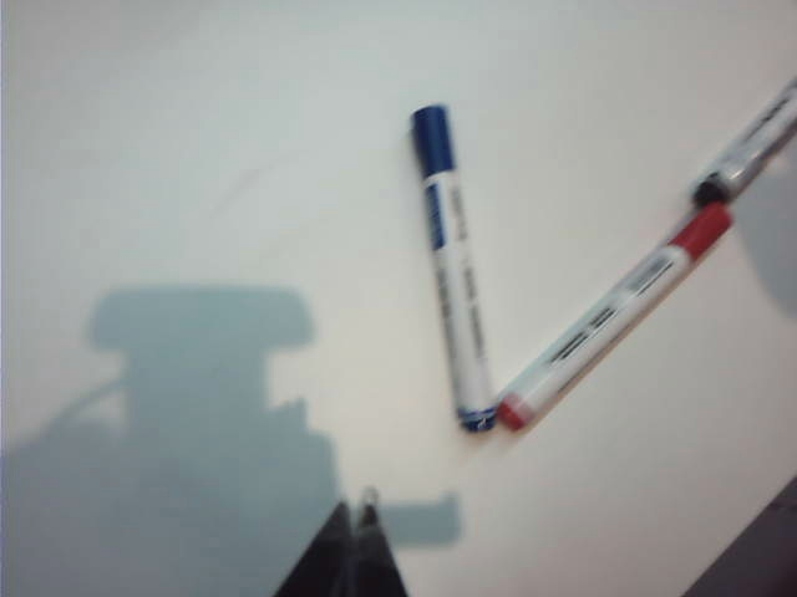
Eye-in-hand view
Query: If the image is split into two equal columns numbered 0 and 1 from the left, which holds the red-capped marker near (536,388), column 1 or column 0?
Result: column 1
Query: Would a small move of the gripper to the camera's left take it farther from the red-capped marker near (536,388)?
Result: yes
